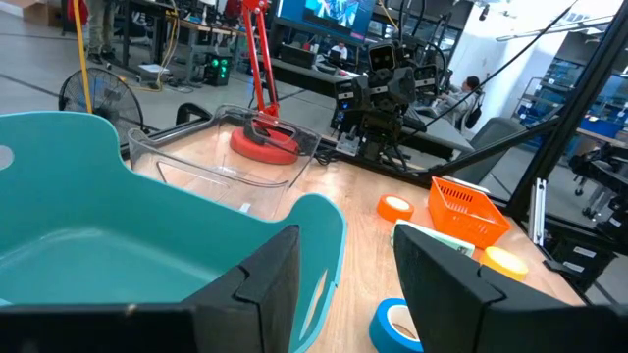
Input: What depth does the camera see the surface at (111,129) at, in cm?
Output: About 29.0 cm.
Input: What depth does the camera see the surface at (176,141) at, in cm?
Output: About 58.0 cm.
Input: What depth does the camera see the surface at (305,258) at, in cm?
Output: About 26.6 cm.
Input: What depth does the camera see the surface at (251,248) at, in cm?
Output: About 29.2 cm.
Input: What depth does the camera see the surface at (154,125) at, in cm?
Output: About 288.3 cm.
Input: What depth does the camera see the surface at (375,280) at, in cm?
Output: About 37.6 cm.
